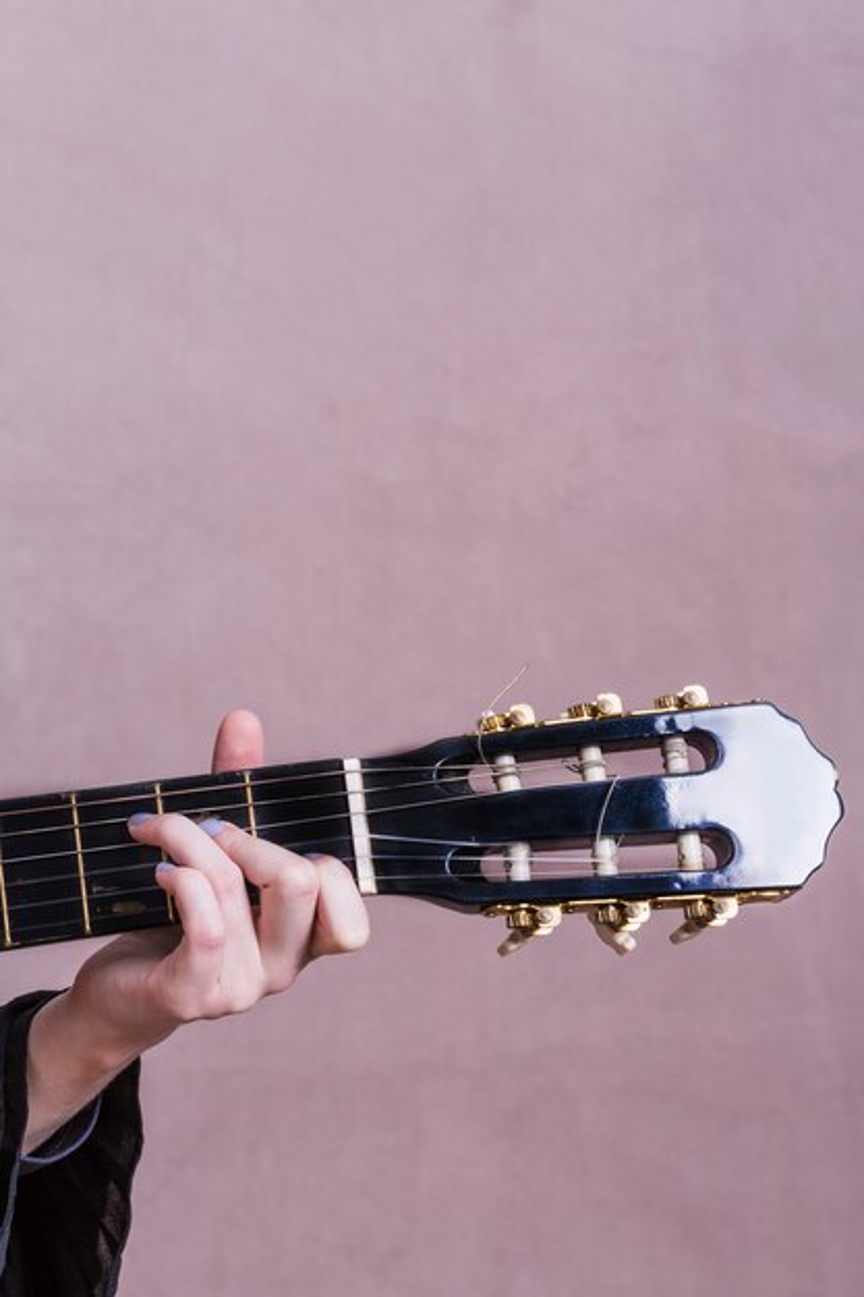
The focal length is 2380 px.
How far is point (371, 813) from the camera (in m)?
0.923
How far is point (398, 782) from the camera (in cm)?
92.6
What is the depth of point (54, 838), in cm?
95.0
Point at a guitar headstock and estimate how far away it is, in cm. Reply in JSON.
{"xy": [608, 815], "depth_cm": 89.6}
